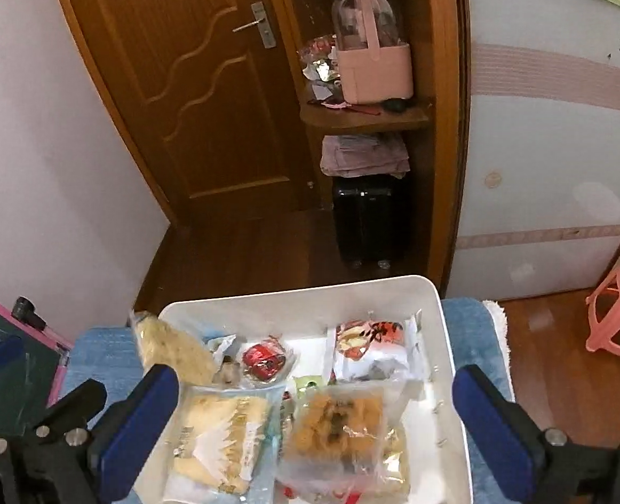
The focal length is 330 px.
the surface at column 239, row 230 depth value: 162.5 cm.
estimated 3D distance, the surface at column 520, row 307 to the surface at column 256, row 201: 128.6 cm.
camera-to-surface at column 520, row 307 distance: 103.9 cm.
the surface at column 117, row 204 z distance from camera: 129.5 cm.
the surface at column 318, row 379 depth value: 34.3 cm.
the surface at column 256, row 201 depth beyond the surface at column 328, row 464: 137.0 cm.
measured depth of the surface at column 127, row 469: 6.3 cm.
